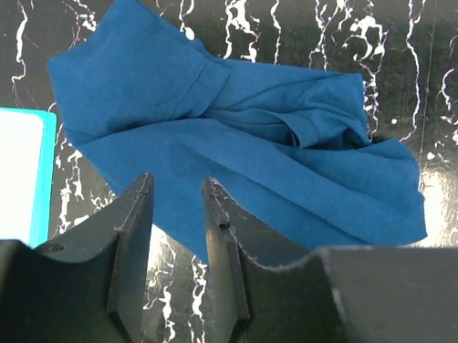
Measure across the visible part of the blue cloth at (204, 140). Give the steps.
True size ≈ 36.4 cm
Edges: (54, 88), (422, 216)
Size in pixels = √((422 − 54)² + (216 − 88)²) = 390 px
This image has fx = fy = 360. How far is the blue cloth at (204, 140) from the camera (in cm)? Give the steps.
Distance from the camera = focal length × true size ÷ size in pixels = 360 × 36.4 ÷ 390 = 33.6 cm
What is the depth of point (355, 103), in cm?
34.6
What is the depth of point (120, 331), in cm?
7.7
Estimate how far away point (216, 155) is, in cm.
29.9
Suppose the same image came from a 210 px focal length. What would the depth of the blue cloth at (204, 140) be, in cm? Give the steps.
Distance from the camera = focal length × true size ÷ size in pixels = 210 × 36.4 ÷ 390 = 19.6 cm
